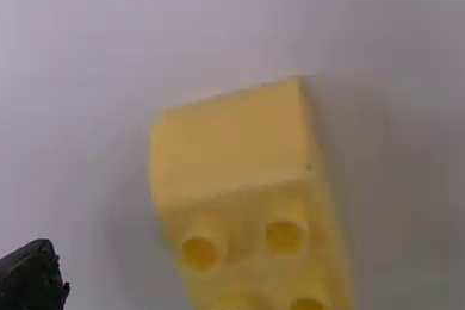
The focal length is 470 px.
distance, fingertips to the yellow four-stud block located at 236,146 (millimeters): 27
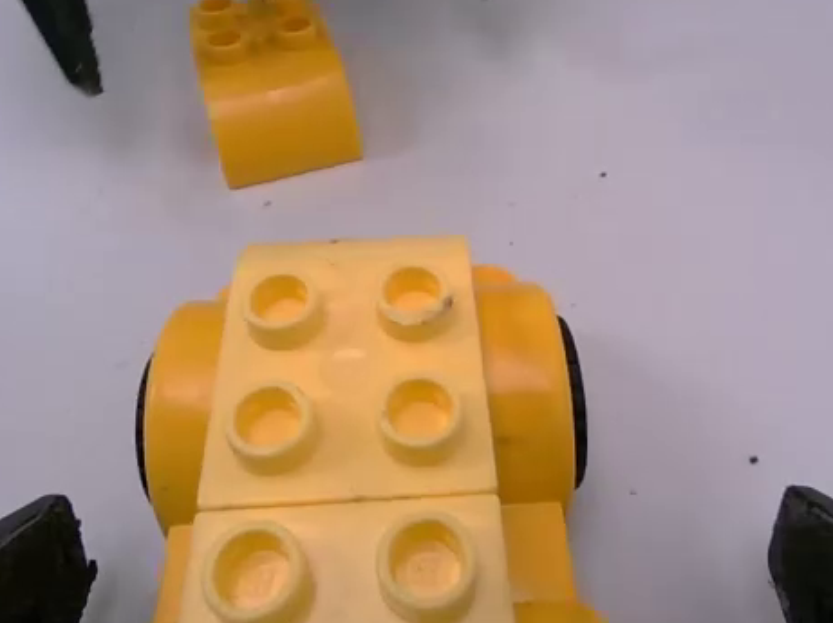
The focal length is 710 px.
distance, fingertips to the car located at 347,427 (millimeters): 23
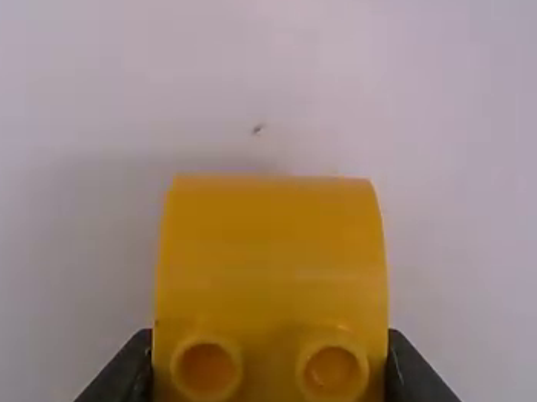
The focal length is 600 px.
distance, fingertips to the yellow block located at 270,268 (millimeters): 22
